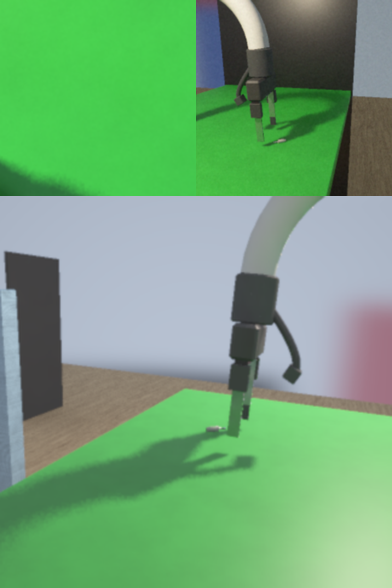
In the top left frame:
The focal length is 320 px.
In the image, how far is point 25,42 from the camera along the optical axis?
10.7cm

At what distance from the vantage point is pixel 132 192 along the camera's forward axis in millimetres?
152

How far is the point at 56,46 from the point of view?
110 millimetres

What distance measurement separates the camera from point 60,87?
11.9 cm

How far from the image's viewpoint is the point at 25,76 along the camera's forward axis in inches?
4.47

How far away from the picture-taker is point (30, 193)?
5.57 inches
